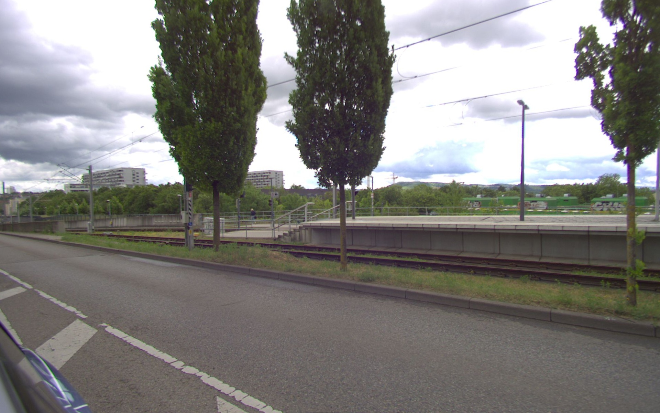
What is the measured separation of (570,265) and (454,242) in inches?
148

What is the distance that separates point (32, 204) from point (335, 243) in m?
76.2

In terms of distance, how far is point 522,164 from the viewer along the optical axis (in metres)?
12.5

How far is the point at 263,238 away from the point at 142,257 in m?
7.62

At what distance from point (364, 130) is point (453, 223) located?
18.9ft

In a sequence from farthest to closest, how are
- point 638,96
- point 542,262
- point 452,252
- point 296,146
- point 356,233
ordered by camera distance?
point 356,233
point 452,252
point 542,262
point 296,146
point 638,96

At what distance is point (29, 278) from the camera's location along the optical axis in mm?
8247

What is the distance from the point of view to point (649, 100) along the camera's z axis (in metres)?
4.89

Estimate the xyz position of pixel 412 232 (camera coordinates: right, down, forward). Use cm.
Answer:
(343, 102, 1341)

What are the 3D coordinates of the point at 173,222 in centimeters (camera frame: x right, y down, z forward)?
(-1740, 189, 3929)

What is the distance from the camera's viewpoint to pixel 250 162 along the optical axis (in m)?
12.6

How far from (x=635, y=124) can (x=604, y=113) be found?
72 centimetres

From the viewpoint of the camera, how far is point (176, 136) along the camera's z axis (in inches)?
429

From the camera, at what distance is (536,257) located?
414 inches

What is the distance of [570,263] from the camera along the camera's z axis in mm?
9143

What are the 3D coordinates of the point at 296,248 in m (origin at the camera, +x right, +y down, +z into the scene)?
(-1.27, 1.89, 15.42)

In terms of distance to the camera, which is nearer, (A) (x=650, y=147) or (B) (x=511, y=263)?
(A) (x=650, y=147)

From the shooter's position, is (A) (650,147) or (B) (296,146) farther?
(B) (296,146)

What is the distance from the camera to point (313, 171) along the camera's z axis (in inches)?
352

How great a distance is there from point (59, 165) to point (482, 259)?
144 feet

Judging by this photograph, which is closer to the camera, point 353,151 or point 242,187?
point 353,151

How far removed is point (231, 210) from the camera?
1806 inches

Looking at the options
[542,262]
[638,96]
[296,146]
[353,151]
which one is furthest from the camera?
[542,262]
